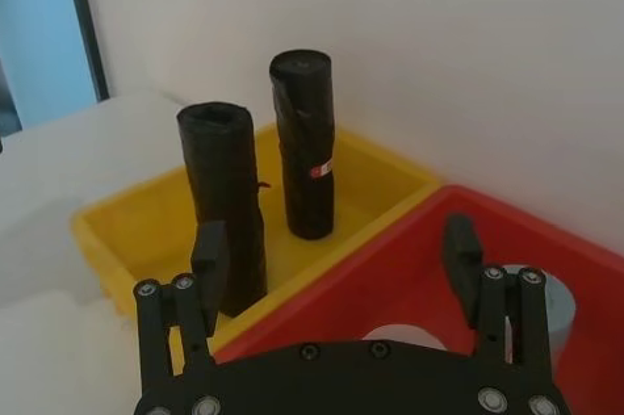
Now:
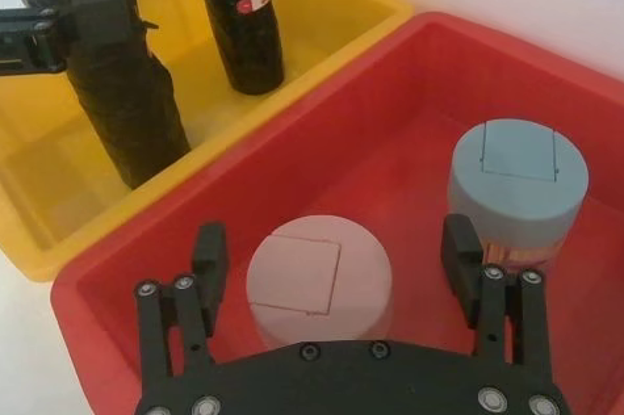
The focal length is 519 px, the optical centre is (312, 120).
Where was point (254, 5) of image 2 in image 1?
[322, 172]
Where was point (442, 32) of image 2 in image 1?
[461, 200]
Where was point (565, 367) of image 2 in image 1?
out of view
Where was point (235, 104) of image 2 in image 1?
[299, 246]
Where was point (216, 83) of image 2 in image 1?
[277, 228]
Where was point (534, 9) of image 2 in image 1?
[526, 188]
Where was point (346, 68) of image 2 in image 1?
[396, 224]
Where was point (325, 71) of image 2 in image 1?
[381, 225]
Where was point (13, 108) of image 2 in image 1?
[124, 239]
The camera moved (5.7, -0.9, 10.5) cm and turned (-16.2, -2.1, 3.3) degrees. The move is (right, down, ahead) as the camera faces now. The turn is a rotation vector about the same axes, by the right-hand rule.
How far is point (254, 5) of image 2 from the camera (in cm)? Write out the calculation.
Match in image 1: (322, 172)
Lens distortion: small
Corrected for the turn = (322, 172) rotated by (16.2, 2.1, -3.3) degrees = (340, 23)
Parallax in x = 340 − 254 = 86 px
Pixels from centre = 340 − 312 = 28 px
Depth = (focal length × move right − pixels from centre × move ahead) ÷ parallax = (519 × 5.7 − 28 × 10.5) ÷ 86 = (2958.3 − 294) ÷ 86 = 2664.3 ÷ 86 = 31.0 cm
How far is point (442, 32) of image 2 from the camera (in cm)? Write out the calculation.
Match in image 1: (461, 200)
Lens distortion: small
Corrected for the turn = (461, 200) rotated by (16.2, 2.1, -3.3) degrees = (482, 43)
Parallax in x = 482 − 442 = 40 px
Pixels from centre = 482 − 312 = 170 px
Depth = (focal length × move right − pixels from centre × move ahead) ÷ parallax = (519 × 5.7 − 170 × 10.5) ÷ 40 = (2958.3 − 1785) ÷ 40 = 1173.3 ÷ 40 = 29.3 cm
